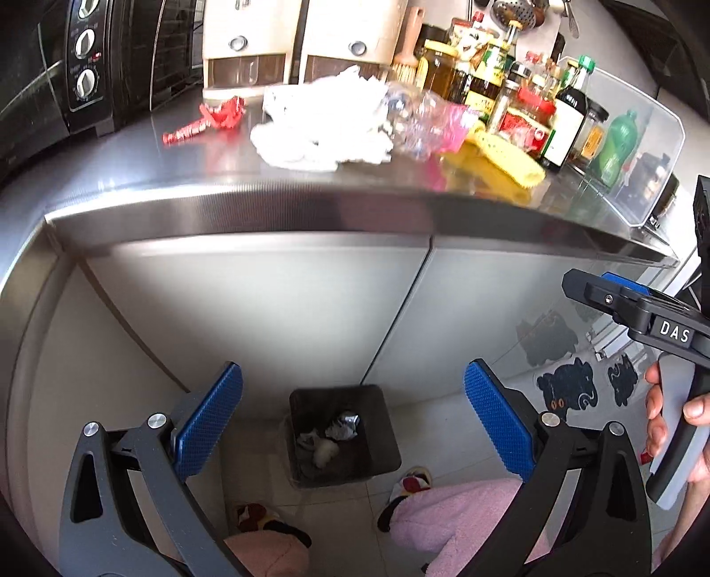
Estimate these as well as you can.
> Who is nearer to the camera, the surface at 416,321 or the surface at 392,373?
The surface at 416,321.
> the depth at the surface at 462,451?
775 mm.
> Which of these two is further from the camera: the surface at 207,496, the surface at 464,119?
The surface at 207,496.
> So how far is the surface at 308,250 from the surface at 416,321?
208 mm.
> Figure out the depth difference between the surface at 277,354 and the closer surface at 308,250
150 mm.
